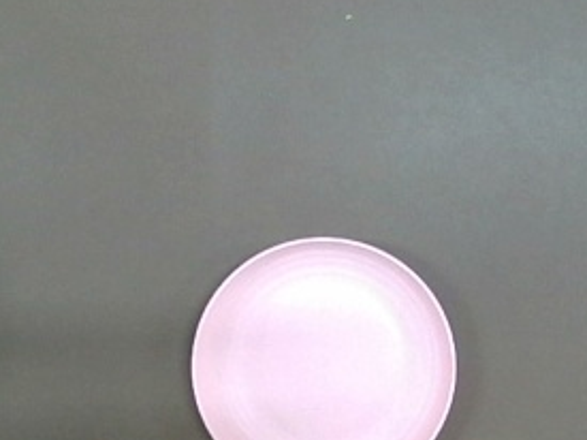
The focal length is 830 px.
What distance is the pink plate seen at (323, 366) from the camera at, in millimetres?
About 628 mm from the camera.

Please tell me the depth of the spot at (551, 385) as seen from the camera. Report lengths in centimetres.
About 62.2 cm.

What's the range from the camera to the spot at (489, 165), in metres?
That's 0.622 m.

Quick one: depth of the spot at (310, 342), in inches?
Somewhere near 24.8 in.

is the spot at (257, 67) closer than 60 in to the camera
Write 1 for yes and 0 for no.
1

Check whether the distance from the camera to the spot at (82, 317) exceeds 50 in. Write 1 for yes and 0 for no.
0

